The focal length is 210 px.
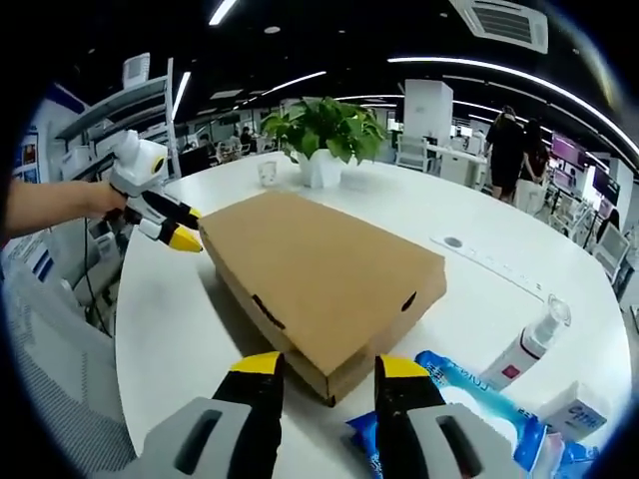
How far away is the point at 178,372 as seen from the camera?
0.17 meters

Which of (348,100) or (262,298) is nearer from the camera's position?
(262,298)

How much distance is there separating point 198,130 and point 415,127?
615.9 cm

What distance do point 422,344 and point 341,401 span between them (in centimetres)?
10.9

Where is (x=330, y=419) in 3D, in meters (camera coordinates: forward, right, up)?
(0.145, 0.002, -0.143)

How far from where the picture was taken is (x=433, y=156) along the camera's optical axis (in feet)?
9.04

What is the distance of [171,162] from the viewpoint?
5.317 ft

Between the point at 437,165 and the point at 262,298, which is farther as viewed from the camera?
the point at 437,165

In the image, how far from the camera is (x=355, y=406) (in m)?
0.15

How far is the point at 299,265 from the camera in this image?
0.17 metres

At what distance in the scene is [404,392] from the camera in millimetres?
67

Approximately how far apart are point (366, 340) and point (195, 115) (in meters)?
7.21

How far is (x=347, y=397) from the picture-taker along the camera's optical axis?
0.16 metres

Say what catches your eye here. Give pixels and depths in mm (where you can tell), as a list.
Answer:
- box [319, 274]: 155 mm
- plant [324, 135]: 521 mm
- white spray bottle [527, 349]
- blue packet [469, 399]: 114 mm

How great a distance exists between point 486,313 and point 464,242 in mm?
198

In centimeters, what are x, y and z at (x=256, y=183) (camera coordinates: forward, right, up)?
(75.6, -28.4, 28.8)

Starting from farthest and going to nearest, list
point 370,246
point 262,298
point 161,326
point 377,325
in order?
1. point 161,326
2. point 370,246
3. point 262,298
4. point 377,325

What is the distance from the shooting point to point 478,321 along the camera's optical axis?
22.0cm
